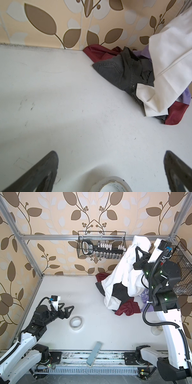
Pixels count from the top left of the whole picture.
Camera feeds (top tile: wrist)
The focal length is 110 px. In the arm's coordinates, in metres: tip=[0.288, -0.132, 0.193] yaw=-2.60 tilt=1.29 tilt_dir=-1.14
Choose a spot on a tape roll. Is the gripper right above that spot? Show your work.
Tape roll: pixel (114, 179)
Going straight down, the gripper lands at: (78, 189)
Gap right in the image ≈ 0.061 m
Gap up in the image ≈ 0.011 m
Image right, in the arm's axes = (cos(yaw), sin(yaw)) = (cos(-2.60), sin(-2.60)) = (-0.857, -0.516)
Image up, in the arm's axes = (-sin(yaw), cos(yaw)) = (0.516, -0.857)
Move = gap right × image right + gap up × image up = 0.061 × (-0.857, -0.516) + 0.011 × (0.516, -0.857) = (-0.047, -0.041) m
Target = tip + move = (0.288, -0.132) + (-0.047, -0.041) = (0.241, -0.173) m
Length of the move = √((-0.047)² + (-0.041)²) = 0.062 m
Lined up (within 0.02 m)? 0.062 ≥ 0.02, so no
